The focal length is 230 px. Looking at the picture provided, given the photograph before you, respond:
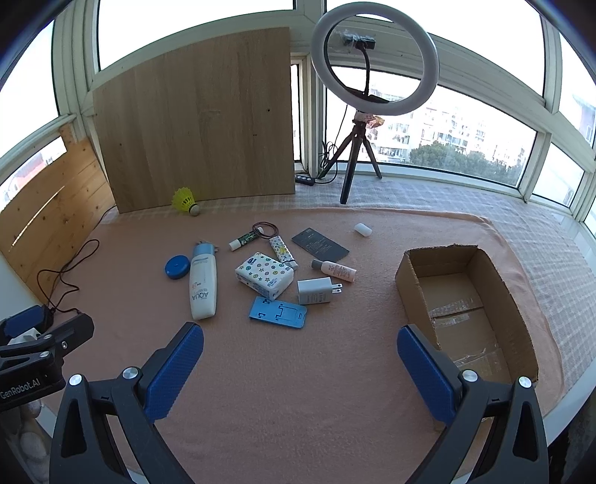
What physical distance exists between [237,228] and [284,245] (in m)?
0.12

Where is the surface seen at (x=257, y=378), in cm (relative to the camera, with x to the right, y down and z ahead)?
(-5.2, 15.1, 25.7)

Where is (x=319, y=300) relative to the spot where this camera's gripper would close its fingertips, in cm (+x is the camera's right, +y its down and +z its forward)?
(2.7, 2.4, 19.6)

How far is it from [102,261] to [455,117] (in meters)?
1.06

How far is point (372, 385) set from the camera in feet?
0.80

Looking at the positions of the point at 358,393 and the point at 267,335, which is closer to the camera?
the point at 358,393

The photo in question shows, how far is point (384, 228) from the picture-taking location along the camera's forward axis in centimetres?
44.5

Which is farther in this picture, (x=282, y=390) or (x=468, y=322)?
(x=468, y=322)

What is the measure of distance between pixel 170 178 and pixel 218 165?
144 millimetres

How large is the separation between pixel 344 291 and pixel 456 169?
646 mm

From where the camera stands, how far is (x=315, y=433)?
20.6 centimetres

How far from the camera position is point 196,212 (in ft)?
1.61

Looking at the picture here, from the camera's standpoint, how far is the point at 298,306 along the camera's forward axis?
12.83 inches

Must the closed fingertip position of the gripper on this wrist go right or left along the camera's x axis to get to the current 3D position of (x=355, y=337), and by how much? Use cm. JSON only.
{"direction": "right", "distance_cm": 7.5}

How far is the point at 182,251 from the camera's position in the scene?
0.42 m

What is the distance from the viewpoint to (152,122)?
403mm

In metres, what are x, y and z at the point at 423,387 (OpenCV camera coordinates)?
(0.050, 0.052, 0.072)

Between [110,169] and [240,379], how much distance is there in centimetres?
65.6

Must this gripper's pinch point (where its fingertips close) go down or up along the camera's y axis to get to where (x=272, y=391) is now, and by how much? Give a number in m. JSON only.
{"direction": "down", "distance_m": 0.126}

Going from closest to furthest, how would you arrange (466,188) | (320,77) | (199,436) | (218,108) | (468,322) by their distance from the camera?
1. (199,436)
2. (468,322)
3. (320,77)
4. (218,108)
5. (466,188)

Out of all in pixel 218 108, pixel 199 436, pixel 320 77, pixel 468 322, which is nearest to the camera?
pixel 199 436

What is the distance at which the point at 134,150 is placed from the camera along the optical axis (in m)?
0.44

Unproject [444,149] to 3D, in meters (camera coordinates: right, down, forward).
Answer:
(0.467, -0.350, 0.569)

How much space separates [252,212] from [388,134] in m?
0.45

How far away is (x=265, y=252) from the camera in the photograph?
16.02 inches

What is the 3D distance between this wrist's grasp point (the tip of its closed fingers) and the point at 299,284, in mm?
186

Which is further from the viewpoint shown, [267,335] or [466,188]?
[466,188]
